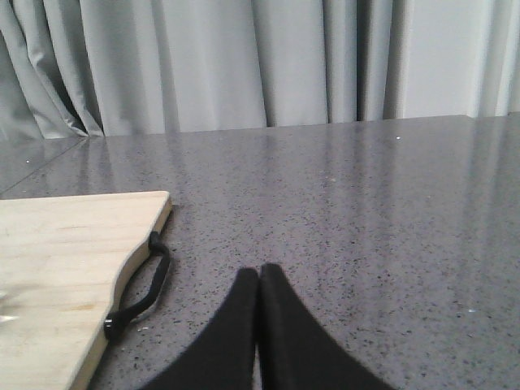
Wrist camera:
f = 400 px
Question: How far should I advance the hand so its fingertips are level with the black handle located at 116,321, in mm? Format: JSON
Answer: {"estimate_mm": 94}

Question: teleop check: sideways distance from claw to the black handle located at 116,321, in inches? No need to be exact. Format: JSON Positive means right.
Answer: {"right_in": -3}

